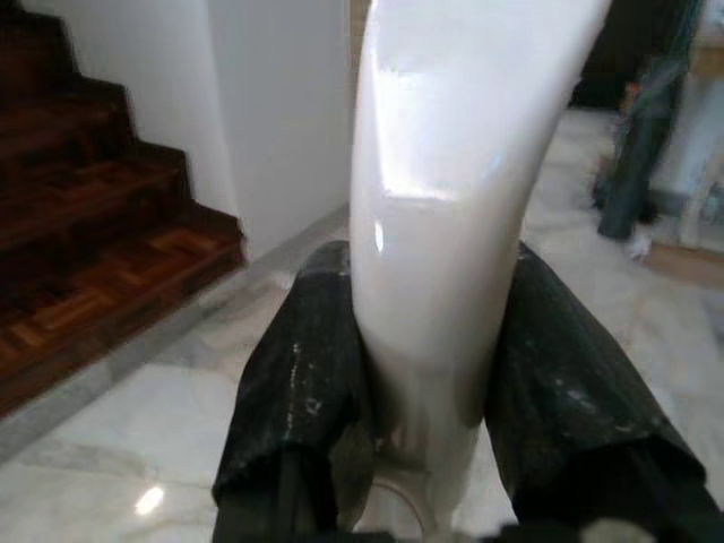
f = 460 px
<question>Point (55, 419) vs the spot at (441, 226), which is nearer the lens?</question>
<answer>The spot at (441, 226).</answer>
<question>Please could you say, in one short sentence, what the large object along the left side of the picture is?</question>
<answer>It is a staircase.</answer>
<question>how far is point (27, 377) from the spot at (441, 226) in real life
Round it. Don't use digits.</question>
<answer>One hundred eleven centimetres.</answer>
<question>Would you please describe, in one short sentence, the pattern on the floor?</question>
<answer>The floor has a pale, marble-like pattern with soft greyish veining.</answer>
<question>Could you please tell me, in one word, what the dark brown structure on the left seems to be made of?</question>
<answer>Wood</answer>
